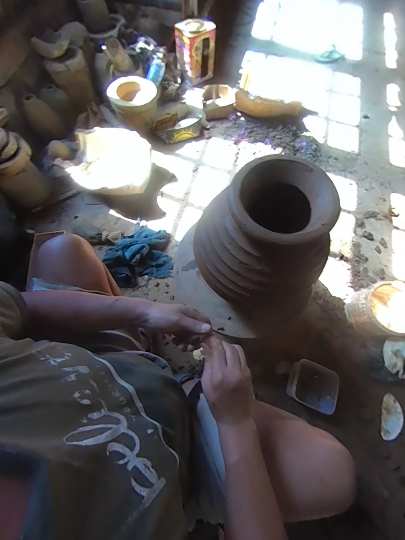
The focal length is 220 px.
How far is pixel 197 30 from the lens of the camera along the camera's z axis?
109.4 cm

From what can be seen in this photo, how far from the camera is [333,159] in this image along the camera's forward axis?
3.696 feet

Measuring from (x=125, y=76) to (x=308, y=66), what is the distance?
1.066 metres

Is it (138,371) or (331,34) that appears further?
(331,34)

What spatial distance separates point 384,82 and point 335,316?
141.2cm

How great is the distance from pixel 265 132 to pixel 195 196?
48.9 cm

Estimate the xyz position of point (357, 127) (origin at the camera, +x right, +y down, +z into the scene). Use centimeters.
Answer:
(82.0, -75.8, 118.7)

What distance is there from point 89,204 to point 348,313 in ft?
3.845

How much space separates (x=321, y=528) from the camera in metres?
0.618

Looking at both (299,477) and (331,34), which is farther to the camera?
(331,34)

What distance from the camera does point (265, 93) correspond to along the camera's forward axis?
119.2cm

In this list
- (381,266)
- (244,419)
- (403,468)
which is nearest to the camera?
(244,419)

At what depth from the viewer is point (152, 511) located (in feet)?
0.675

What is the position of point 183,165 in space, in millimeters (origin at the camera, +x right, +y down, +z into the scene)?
(-95, -521, 1113)

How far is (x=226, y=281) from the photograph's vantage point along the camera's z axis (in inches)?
16.97

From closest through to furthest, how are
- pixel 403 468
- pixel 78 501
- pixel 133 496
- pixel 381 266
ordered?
pixel 78 501 → pixel 133 496 → pixel 403 468 → pixel 381 266

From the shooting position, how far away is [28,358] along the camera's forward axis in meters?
0.242

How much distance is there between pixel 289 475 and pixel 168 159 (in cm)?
121.9

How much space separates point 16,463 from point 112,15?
1.854m

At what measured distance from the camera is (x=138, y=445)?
0.249m

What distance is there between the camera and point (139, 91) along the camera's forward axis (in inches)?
41.47

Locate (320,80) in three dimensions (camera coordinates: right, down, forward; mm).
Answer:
(678, -1084, 1281)
